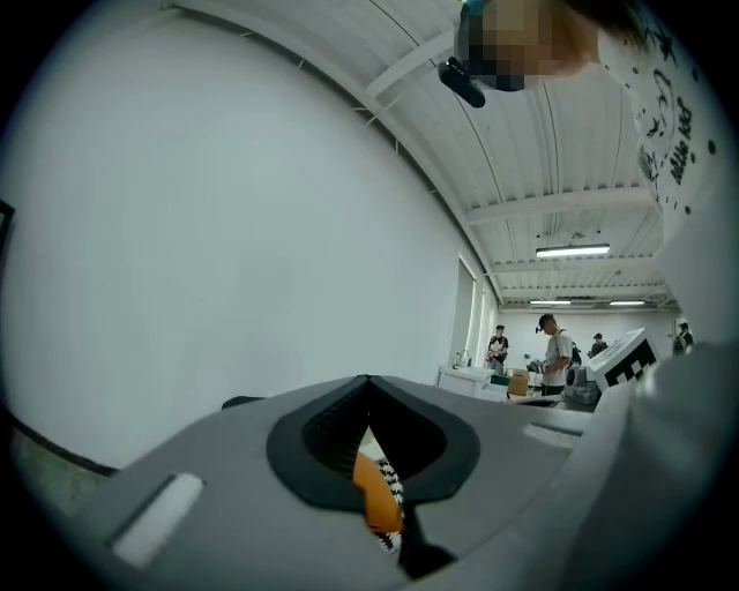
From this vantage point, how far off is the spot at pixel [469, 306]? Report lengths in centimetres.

316.5 centimetres

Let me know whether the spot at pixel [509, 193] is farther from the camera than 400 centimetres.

no

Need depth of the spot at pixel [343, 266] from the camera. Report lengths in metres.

0.974 metres

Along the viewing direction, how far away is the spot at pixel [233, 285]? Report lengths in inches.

23.3 inches

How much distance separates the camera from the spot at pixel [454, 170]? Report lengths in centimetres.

153.0 centimetres

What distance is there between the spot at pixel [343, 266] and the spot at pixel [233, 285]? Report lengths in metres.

0.563 metres

